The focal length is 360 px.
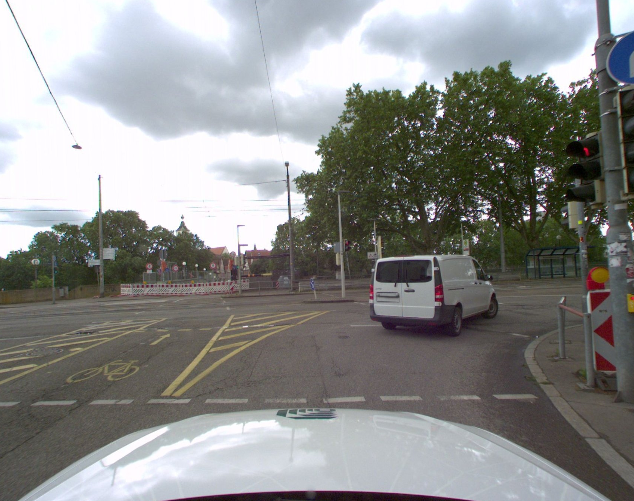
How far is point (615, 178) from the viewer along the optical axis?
4211mm

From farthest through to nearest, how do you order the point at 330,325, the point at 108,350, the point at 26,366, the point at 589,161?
the point at 330,325, the point at 108,350, the point at 26,366, the point at 589,161

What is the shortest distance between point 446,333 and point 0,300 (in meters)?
37.3

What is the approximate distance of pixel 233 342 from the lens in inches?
313

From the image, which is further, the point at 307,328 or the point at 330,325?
the point at 330,325

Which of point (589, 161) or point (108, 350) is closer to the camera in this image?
point (589, 161)

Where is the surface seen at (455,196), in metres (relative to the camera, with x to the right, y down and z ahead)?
(12.22, -4.72, 33.16)

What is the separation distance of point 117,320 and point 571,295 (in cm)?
1882

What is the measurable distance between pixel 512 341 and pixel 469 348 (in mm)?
1438

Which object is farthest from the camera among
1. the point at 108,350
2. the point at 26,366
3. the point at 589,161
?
the point at 108,350

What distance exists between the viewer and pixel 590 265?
3787 cm

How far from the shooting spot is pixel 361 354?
6.57m

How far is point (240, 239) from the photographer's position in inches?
1245

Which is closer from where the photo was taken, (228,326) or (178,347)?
(178,347)

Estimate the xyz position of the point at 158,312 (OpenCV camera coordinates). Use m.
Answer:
(-6.93, 2.70, 15.35)

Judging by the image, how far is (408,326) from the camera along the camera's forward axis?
819 centimetres

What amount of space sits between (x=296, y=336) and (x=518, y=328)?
569cm

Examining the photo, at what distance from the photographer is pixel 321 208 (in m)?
32.6

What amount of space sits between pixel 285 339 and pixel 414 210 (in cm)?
3610

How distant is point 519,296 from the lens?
16.6 metres

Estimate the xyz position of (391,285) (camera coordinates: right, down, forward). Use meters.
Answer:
(1.66, 0.81, 8.25)

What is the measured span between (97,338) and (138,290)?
3061 cm

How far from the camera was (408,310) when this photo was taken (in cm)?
802
